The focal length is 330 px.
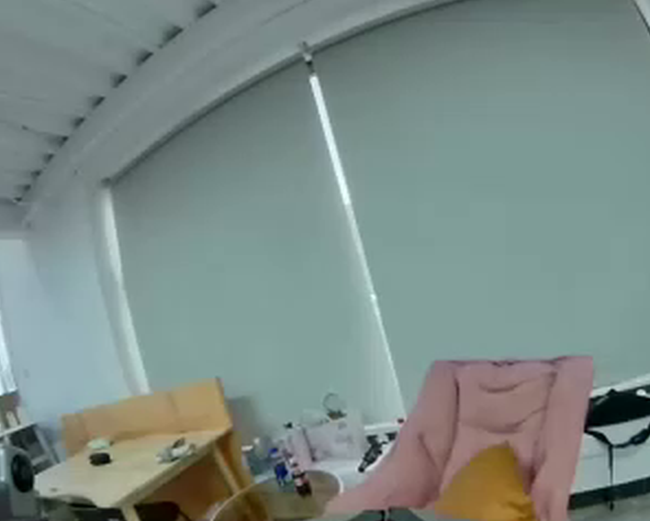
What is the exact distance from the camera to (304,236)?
1.72 meters

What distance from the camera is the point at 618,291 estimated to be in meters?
1.11

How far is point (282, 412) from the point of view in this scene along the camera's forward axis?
1.76 m

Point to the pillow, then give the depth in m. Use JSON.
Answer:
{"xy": [484, 486], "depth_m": 0.488}

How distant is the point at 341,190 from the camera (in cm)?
166.0

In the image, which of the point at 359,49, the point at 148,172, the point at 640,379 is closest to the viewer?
the point at 640,379

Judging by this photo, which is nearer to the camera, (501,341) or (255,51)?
(501,341)

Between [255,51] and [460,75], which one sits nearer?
[460,75]

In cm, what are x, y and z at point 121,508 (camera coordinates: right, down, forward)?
(-84.7, 89.0, 99.7)

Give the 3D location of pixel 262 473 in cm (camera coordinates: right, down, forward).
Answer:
(-38.2, 111.4, 155.7)

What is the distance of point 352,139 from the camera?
1.65 m

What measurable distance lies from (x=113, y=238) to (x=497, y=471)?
2.65 meters

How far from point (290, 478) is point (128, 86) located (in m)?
2.26

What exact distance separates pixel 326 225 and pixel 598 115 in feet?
4.56

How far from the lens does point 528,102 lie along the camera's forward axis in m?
1.32

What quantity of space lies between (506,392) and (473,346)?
0.50 meters

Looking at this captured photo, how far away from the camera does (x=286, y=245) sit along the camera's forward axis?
1.76 m

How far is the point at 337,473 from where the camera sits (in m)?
1.29
